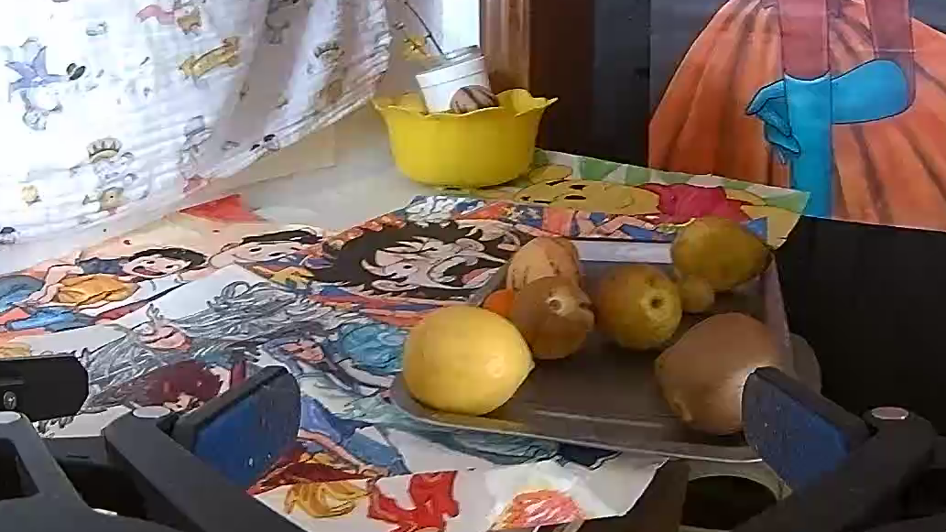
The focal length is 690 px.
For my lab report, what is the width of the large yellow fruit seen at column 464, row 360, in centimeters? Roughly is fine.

6 cm

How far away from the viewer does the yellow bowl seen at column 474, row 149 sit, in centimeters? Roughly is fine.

75 cm

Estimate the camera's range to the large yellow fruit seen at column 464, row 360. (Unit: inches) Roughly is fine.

13 in

